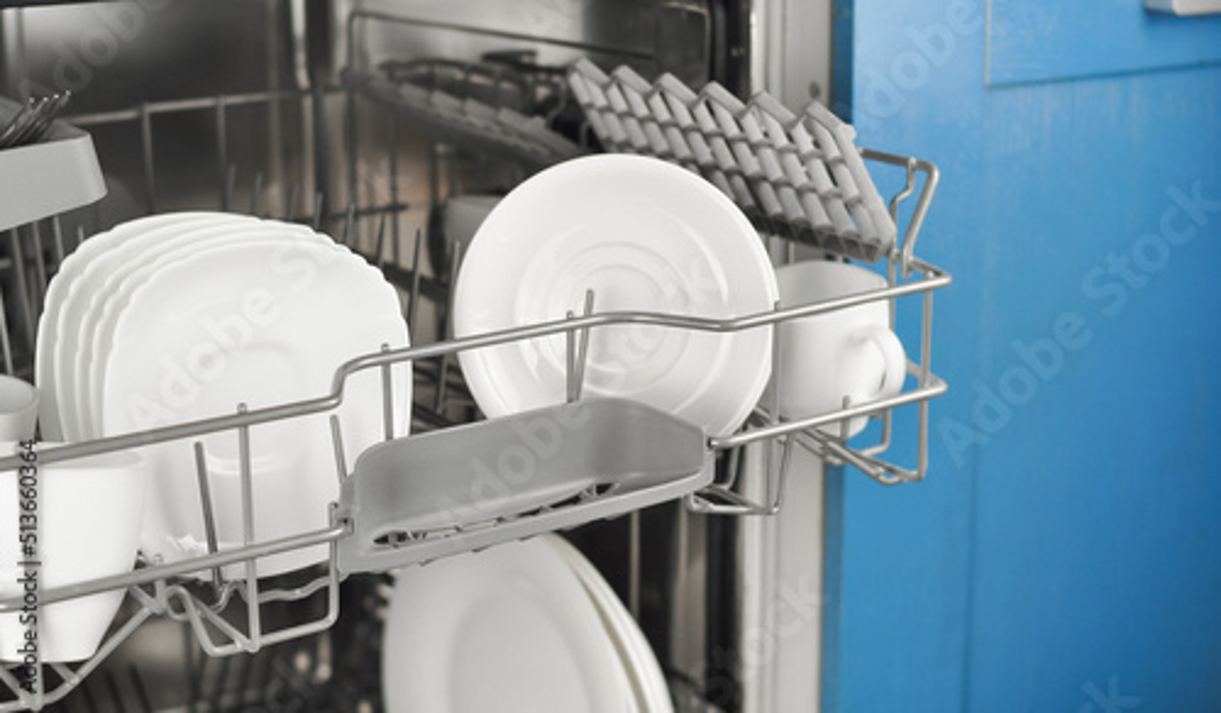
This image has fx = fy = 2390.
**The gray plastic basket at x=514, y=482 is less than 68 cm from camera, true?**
No.

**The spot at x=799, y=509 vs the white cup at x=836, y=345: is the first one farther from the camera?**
Yes.

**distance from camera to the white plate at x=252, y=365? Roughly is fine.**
121 cm.

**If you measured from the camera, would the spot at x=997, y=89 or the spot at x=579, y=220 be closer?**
The spot at x=579, y=220.

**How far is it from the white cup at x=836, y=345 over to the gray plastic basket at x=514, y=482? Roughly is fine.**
22 cm.

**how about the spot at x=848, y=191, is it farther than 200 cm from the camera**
No.

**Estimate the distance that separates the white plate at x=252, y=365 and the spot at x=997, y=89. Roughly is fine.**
57 cm.

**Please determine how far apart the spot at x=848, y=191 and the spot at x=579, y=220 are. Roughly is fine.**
15 cm.

